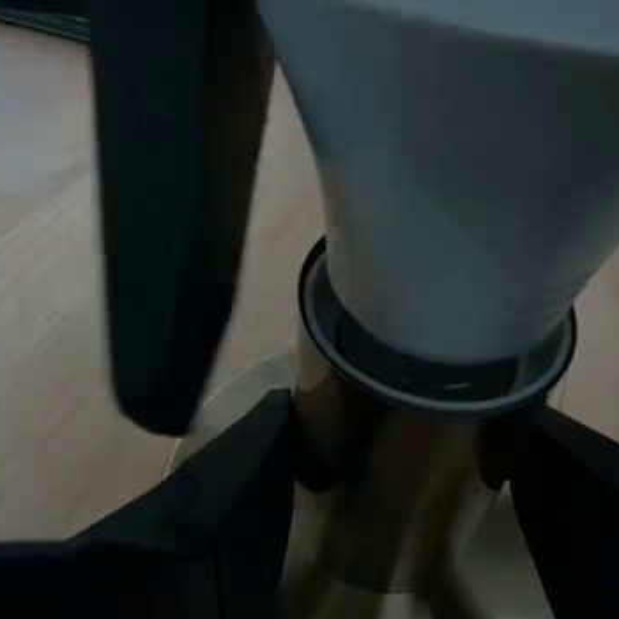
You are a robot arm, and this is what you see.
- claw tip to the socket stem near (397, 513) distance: 2 centimetres
